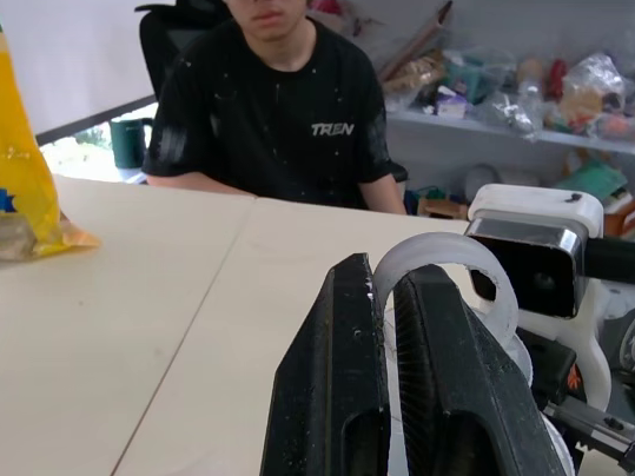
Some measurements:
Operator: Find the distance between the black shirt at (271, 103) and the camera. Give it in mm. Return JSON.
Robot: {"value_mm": 905}
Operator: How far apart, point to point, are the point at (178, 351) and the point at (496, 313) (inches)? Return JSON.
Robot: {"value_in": 13.5}
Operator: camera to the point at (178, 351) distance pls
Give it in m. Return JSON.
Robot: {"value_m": 0.411}
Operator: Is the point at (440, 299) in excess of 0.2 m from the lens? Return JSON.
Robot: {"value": false}
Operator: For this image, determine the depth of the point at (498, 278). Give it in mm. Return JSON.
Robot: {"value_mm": 110}
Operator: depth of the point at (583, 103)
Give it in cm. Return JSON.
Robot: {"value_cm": 141.8}
